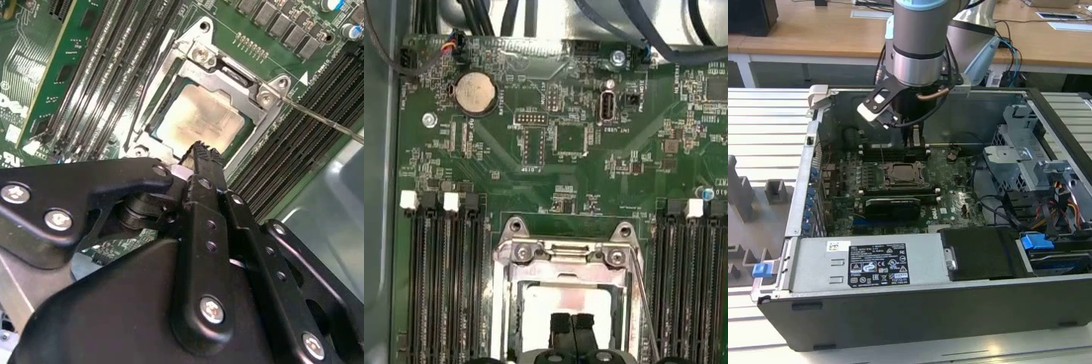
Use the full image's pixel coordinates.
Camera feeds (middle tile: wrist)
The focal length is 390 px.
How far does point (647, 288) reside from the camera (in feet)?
0.653

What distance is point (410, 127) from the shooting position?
20.1cm

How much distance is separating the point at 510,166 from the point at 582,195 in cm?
4.0

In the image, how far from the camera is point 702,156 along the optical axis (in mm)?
199

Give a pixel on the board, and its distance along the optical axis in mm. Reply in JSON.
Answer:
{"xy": [571, 156], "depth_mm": 200}

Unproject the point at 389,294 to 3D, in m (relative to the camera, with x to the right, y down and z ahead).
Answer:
(-0.080, 0.058, 0.202)

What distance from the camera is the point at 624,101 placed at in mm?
195

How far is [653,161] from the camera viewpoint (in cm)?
19.9

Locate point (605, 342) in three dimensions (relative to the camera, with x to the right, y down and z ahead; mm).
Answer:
(29, 79, 192)

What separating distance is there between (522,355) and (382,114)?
13.1 cm

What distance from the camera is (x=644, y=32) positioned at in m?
0.164

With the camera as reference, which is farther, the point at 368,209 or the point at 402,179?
the point at 402,179

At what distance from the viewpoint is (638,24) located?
0.160 m

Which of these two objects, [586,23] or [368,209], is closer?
[368,209]

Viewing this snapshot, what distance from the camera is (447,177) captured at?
201mm

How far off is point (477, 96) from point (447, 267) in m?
0.087

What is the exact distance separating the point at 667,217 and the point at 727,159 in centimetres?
4.4
